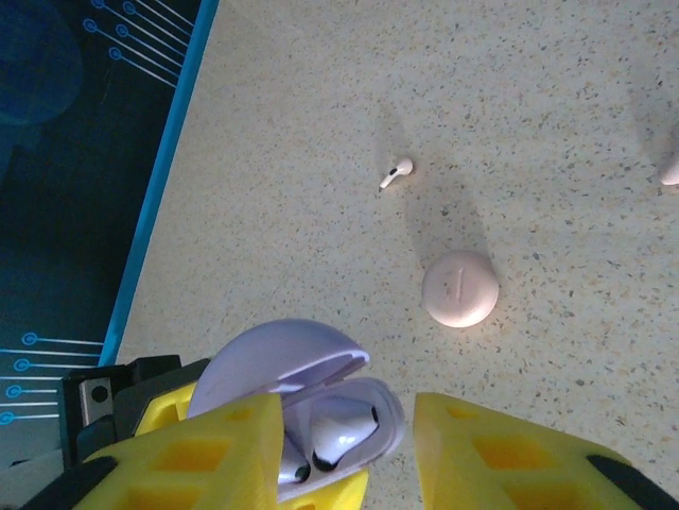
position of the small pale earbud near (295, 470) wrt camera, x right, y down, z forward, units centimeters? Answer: -1.1, 5.0, 9.8
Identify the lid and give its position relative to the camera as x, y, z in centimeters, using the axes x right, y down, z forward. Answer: -1.3, 2.2, 9.5
